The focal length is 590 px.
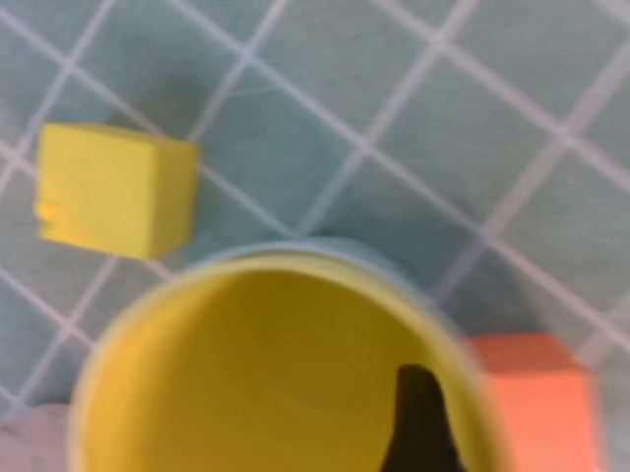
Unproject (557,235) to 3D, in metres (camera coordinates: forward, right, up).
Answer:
(0.179, 0.075, 0.002)

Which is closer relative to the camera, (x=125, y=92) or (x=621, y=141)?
(x=621, y=141)

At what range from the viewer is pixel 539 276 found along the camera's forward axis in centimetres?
18.2

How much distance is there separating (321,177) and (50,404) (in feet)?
0.417

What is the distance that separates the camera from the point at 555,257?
18.0 cm

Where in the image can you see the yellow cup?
(277, 378)

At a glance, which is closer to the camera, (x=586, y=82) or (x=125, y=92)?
(x=586, y=82)

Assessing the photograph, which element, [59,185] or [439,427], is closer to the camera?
[439,427]

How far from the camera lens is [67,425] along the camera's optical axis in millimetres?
199

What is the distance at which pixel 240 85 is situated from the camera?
0.188 metres

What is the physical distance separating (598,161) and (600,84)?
2.2cm

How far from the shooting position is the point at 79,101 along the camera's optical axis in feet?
0.649

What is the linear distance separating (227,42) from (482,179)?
8.9cm

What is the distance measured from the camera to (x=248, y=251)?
195 mm

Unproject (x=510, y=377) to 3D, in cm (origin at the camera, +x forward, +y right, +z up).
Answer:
(16.4, 5.6, -3.7)

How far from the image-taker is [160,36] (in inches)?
7.46

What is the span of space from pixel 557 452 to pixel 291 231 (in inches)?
3.96

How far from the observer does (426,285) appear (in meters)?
0.188
